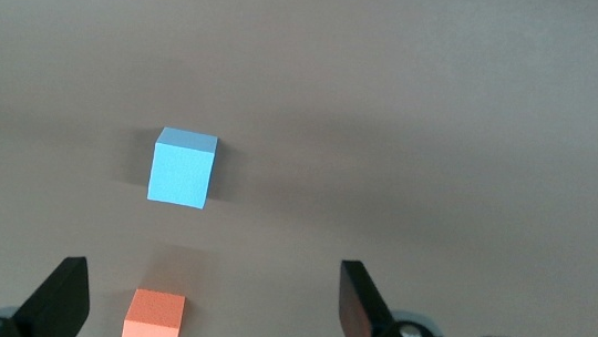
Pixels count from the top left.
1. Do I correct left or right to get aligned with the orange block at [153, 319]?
Left.
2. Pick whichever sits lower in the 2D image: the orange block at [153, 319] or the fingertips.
The orange block at [153, 319].
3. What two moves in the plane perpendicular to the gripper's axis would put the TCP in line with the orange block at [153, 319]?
Left by 91 mm; down by 205 mm.
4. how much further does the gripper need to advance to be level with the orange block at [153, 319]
About 292 mm.
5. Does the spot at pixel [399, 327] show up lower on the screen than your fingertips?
Yes.
